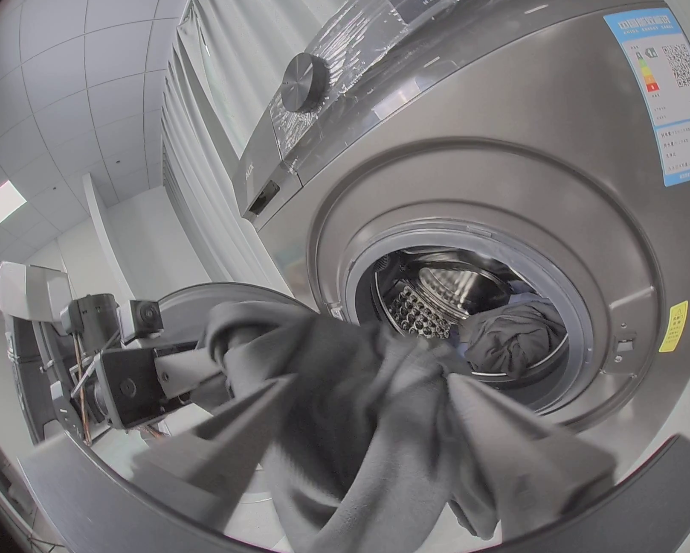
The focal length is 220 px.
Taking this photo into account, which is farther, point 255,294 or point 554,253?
point 255,294

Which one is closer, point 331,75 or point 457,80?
point 457,80

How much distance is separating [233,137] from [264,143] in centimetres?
129.4

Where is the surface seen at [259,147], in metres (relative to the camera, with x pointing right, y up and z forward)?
(-0.125, 0.180, 0.275)

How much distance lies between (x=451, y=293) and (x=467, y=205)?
0.48 m

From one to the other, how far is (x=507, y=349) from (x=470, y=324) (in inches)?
5.30

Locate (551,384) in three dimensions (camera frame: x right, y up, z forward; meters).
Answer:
(0.243, -0.137, 0.184)

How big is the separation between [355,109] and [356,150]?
0.119ft

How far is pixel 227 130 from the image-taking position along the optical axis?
1.18 metres

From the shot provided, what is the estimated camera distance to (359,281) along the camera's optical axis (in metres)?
0.29

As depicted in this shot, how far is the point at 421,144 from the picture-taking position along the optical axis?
5.75 inches

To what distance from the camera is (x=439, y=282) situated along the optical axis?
0.59 metres

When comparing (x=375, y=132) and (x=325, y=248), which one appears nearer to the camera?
(x=375, y=132)

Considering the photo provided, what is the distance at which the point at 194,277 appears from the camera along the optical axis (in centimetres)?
347.8

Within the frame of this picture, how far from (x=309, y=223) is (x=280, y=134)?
0.12 meters

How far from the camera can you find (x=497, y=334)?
0.985 feet

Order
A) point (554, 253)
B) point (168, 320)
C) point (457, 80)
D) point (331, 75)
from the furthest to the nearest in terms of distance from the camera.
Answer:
1. point (168, 320)
2. point (331, 75)
3. point (554, 253)
4. point (457, 80)

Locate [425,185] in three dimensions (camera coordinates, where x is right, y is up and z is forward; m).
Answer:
(0.068, 0.077, 0.170)

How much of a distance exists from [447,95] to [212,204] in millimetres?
1983

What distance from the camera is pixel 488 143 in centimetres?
11.6

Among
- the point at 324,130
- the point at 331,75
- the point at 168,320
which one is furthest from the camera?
the point at 168,320

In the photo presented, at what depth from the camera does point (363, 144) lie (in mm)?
175

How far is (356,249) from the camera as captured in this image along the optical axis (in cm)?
27.0
